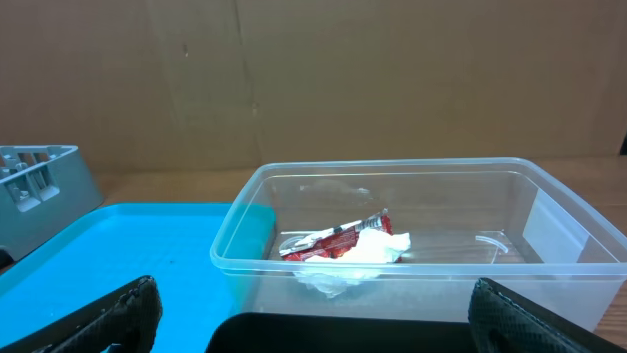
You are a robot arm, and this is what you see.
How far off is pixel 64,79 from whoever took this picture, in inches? That's 23.7 in.
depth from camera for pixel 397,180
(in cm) Its depth is about 39.6 cm.
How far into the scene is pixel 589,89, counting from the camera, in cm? Depth: 53.9 cm.
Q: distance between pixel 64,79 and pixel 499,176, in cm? The distance is about 74.4 cm.
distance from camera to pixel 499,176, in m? About 0.376 m from the camera.
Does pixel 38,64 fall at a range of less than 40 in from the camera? Yes
